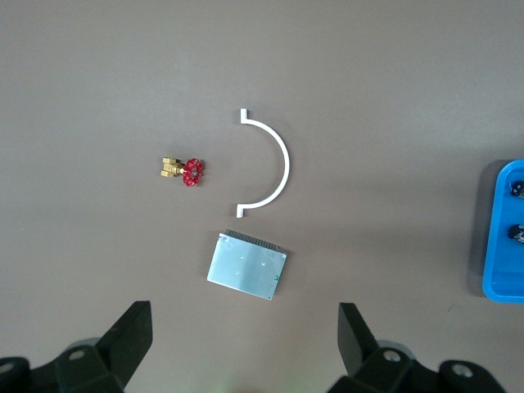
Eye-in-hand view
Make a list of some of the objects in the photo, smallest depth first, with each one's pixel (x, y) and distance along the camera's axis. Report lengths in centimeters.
1. white curved bracket: [241, 207]; 58.6 cm
2. silver metal box: [246, 264]; 59.2 cm
3. blue plastic tray: [503, 272]; 60.1 cm

